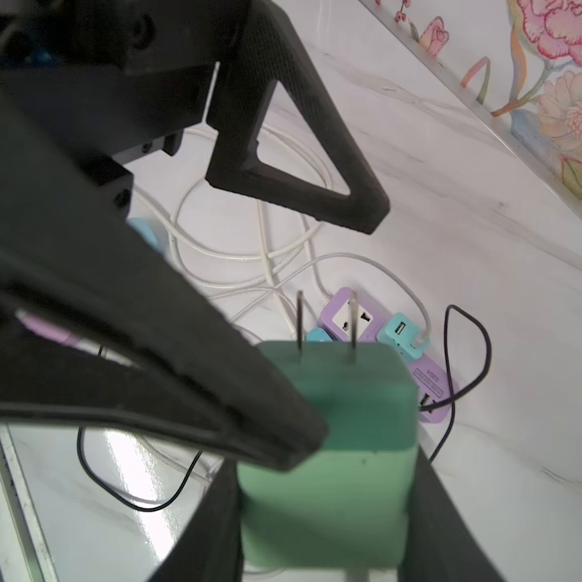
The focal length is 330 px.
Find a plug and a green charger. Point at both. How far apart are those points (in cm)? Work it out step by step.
Plug: pixel (398, 334), depth ≈ 31.2 cm
Green charger: pixel (295, 532), depth ≈ 7.5 cm
Gap across the image ≈ 9.0 cm
Depth gap = 31.2 − 7.5 = 23.7 cm
Straight-line distance = √(gap across the image² + depth gap²) = √(9.0² + 23.7²) = 25.4 cm
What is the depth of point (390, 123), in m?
0.49
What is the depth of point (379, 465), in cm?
6.9
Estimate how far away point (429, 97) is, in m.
0.51
